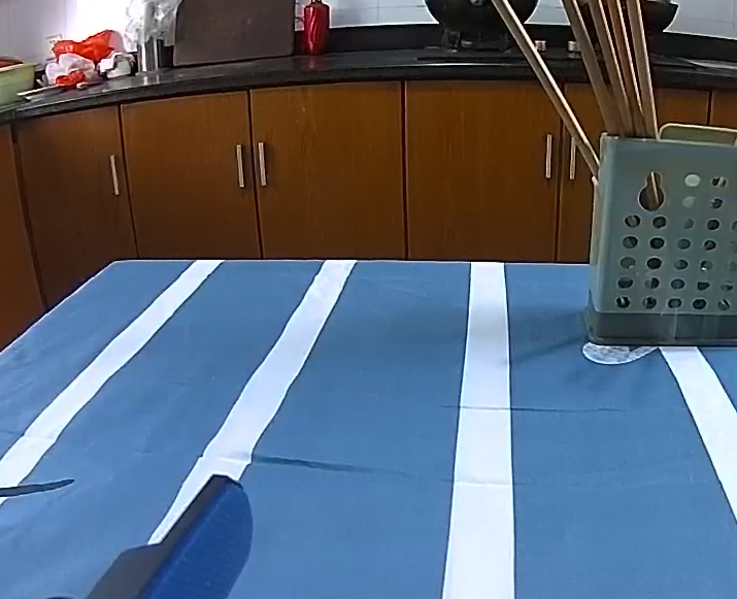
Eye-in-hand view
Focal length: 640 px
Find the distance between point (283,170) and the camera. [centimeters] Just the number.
154.7
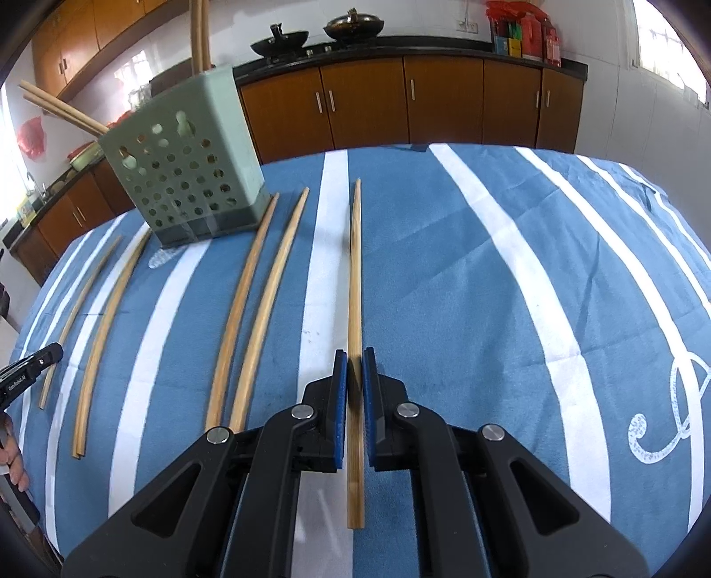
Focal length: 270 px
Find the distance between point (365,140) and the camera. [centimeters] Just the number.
121.1
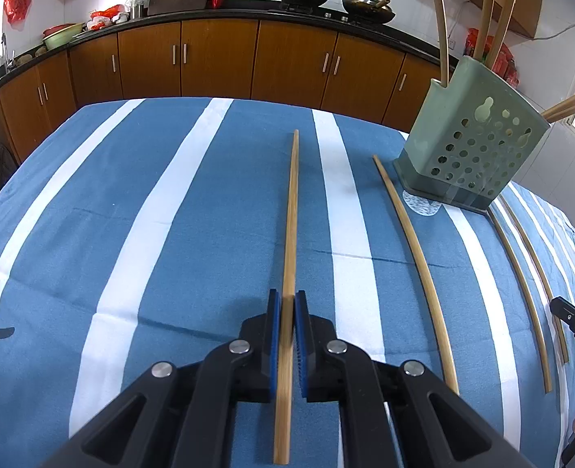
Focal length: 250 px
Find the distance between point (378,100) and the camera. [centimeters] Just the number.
117.0
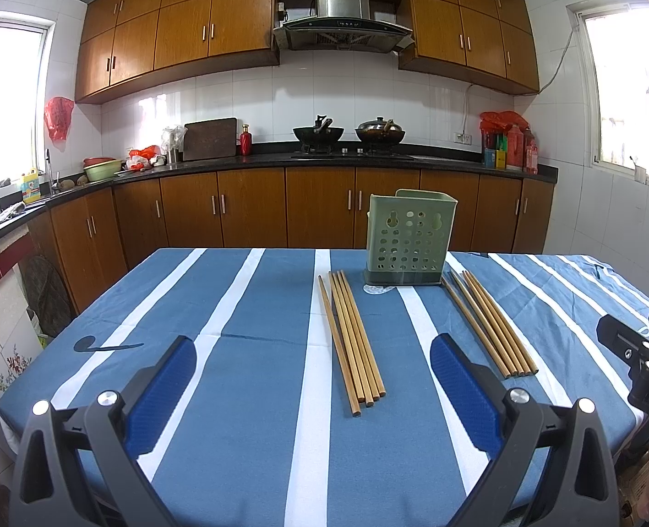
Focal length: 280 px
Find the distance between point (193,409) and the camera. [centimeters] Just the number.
21.0
